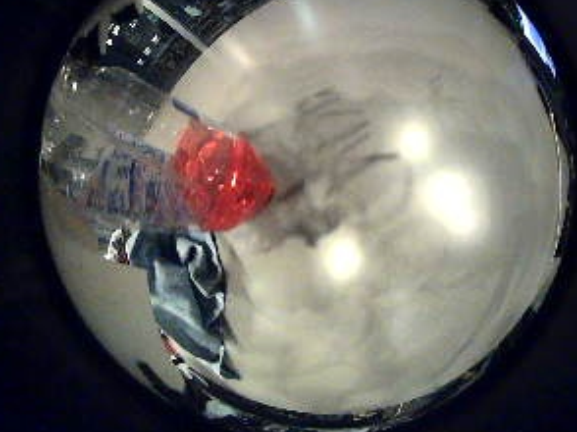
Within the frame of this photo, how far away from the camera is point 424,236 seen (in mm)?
75

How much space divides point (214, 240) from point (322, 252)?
0.117 meters

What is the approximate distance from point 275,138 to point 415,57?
0.168 metres

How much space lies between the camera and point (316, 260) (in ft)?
0.362

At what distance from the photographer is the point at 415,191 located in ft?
0.250

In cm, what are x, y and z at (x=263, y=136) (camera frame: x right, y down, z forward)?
(-2.5, -7.4, 12.8)

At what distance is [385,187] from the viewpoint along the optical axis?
8.5 cm

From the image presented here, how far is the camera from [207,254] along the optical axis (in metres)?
0.155

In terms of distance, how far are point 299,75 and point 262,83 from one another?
5.1cm

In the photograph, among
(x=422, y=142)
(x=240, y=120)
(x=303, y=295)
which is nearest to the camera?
(x=422, y=142)

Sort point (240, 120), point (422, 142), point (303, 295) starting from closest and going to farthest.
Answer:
point (422, 142)
point (303, 295)
point (240, 120)

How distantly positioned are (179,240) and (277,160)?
16.1 centimetres

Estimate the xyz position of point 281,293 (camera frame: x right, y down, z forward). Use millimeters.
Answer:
(-7, 68, 126)

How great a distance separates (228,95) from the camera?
15.7 centimetres

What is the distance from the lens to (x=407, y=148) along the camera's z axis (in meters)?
0.075

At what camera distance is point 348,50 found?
8.0 centimetres

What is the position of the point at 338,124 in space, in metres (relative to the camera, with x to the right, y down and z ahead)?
(0.038, -0.069, 0.095)

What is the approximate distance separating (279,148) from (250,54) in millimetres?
203

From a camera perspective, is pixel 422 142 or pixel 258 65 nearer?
pixel 422 142

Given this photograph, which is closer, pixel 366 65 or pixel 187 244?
pixel 366 65

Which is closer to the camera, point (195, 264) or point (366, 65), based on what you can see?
point (366, 65)

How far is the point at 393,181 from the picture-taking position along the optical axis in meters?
0.082

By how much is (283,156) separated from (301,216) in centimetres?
5.3
